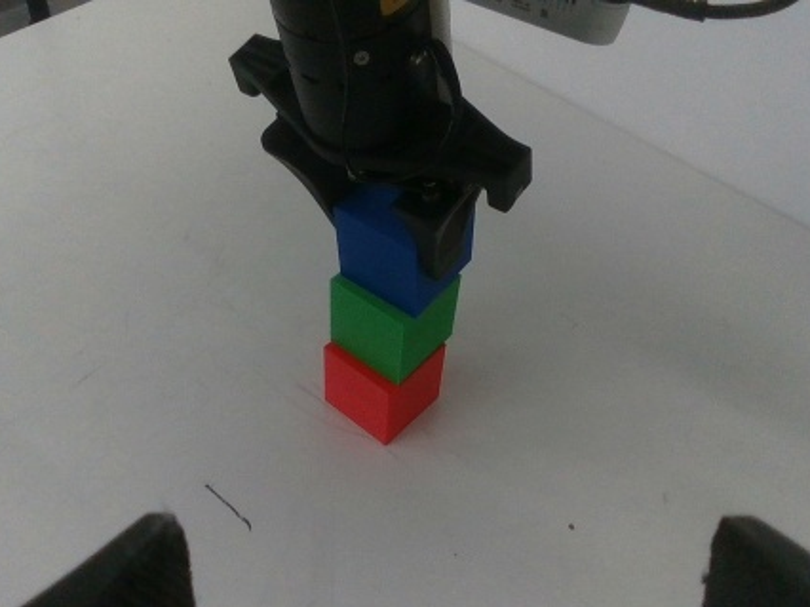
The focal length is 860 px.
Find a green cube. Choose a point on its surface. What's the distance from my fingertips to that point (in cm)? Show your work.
Where the fingertips would meet: pixel (445, 579), depth ≈ 11.9 cm
Green cube: pixel (390, 339), depth ≈ 43.3 cm
Ahead = object depth − fingertip depth = 43.3 − 11.9 = 31.4 cm
Right of the fingertips ≈ -0.8 cm
Down from the fingertips ≈ -3.6 cm
Total distance = √(ahead² + right² + down²) = √(31.4² + (-0.8)² + (-3.6)²) = 31.6 cm
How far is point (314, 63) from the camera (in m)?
0.302
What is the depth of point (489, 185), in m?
0.331
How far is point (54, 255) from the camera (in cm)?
57.6
